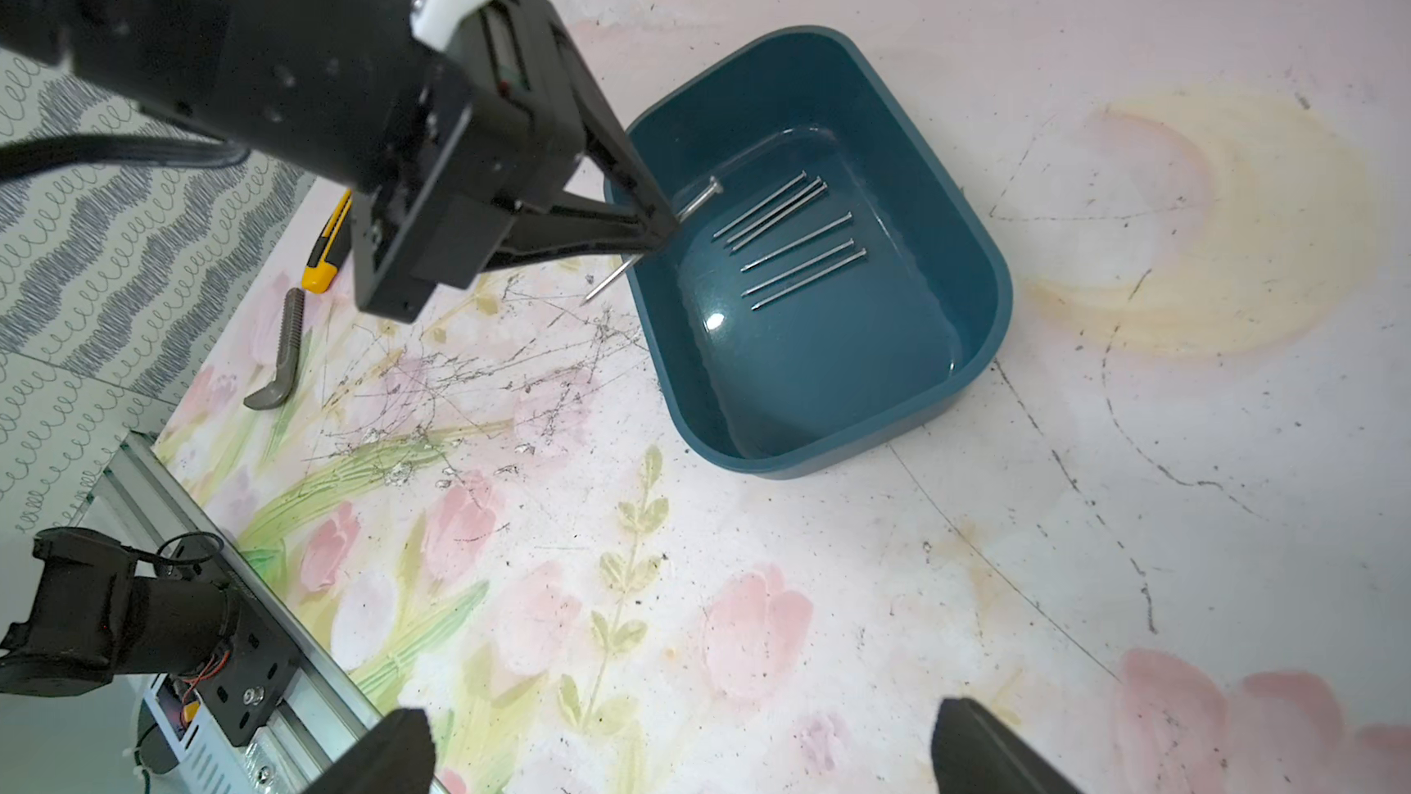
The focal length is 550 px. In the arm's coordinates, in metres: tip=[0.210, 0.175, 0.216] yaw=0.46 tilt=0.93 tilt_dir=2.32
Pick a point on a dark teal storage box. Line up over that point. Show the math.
Dark teal storage box: at (795, 383)
Going straight down, the gripper lands at: (824, 697)
Gap right in the picture: about -0.001 m
Gap up in the picture: about 0.157 m
Picture right, in the arm's axes = (cos(yaw), sin(yaw)) = (cos(0.46), sin(0.46)) = (0.896, 0.444)
Picture up, in the arm's axes = (-sin(yaw), cos(yaw)) = (-0.444, 0.896)
Move = gap right * picture right + gap up * picture up = -0.001 * (0.896, 0.444) + 0.157 * (-0.444, 0.896) = (-0.071, 0.140) m
Target = tip + move = (0.210, 0.175) + (-0.071, 0.140) = (0.139, 0.315) m
Length of the move = sqrt((-0.071)^2 + 0.140^2) = 0.157 m
Lined up before moving (within 0.02 m)? 0.157 >= 0.02, so no
